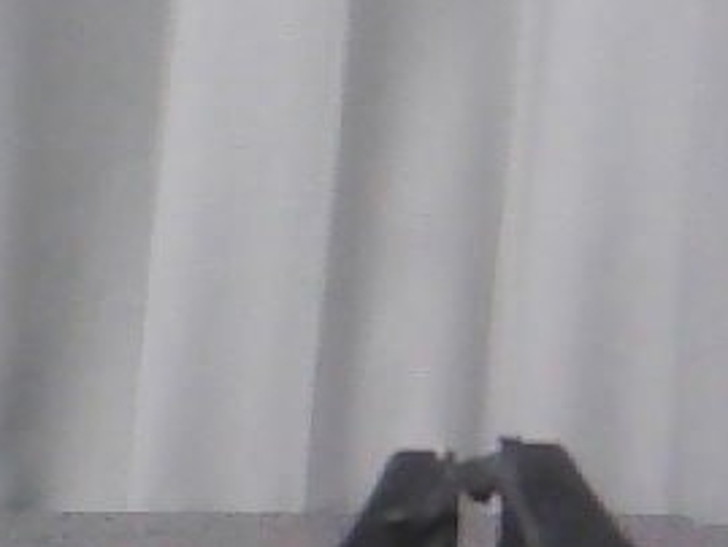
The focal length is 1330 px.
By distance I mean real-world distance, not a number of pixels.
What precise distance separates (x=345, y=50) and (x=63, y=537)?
279 mm

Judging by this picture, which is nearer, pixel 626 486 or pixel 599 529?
pixel 599 529

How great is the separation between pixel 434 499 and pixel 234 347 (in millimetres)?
605

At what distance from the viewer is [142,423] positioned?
0.713 m

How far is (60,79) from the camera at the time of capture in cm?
68.4

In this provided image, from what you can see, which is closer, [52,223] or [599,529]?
[599,529]

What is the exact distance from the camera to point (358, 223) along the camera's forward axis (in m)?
0.693

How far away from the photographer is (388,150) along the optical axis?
0.691 metres

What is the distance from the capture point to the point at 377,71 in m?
0.678

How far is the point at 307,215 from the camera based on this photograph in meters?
0.682

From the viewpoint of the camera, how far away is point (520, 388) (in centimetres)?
70.2

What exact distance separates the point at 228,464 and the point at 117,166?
0.545ft

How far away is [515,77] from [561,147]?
4.5cm

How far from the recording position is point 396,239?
0.701 m

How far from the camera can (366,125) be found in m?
0.682

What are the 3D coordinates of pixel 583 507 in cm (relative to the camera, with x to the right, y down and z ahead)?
(1.6, 1.7, 9.7)

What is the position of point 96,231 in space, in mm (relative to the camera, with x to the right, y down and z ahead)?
(-138, -22, 707)

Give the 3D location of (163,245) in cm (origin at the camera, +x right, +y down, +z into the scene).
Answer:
(-10.2, -1.5, 69.2)

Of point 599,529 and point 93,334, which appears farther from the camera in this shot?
point 93,334

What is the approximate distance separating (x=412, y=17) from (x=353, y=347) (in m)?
0.175

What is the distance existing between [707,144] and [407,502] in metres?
0.598
